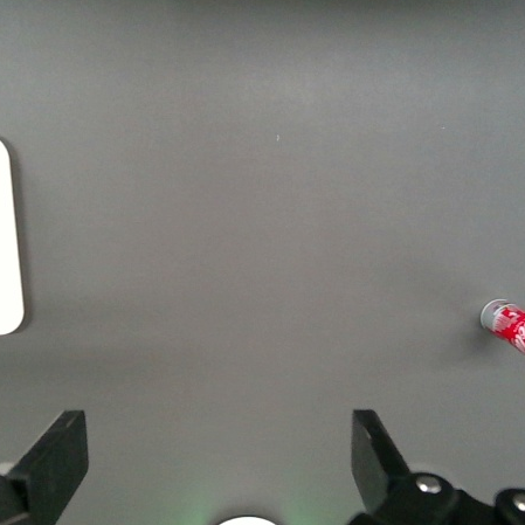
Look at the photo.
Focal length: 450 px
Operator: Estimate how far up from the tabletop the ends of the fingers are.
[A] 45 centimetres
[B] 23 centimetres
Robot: A
